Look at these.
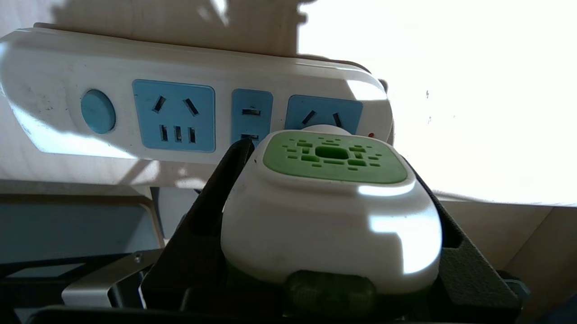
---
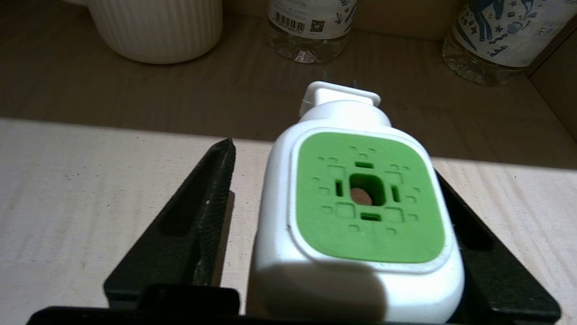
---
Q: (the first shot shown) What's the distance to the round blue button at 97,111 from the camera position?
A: 14.5cm
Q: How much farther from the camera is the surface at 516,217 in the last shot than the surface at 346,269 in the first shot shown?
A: 9.6cm
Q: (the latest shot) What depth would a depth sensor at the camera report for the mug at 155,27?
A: 18.9cm
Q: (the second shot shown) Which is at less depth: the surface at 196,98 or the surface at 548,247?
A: the surface at 548,247
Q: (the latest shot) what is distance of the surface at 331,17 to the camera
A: 20.7cm
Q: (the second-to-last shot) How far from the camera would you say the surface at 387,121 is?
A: 15.3cm
